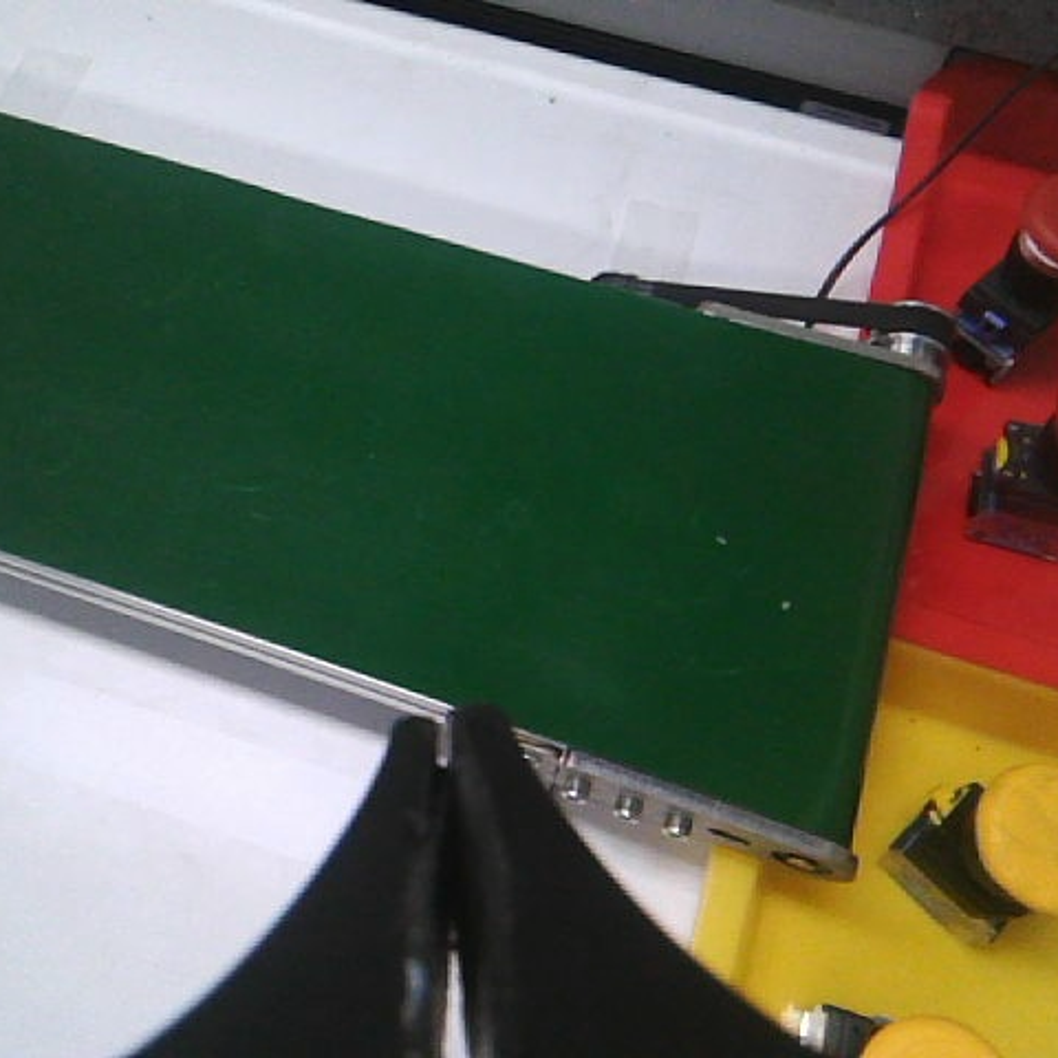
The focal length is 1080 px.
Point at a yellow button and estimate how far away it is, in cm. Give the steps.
Position in the image: (1052, 836)
Edges: (1053, 765), (1053, 913)
Size in the image = 913 − 765 = 148 px
Actual size ≈ 3.6 cm
Depth = focal length × actual size ÷ size in the image = 1080 × 3.6 ÷ 148 = 26.3 cm
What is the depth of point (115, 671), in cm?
37.3
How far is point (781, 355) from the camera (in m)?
0.341
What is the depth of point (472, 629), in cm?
30.5
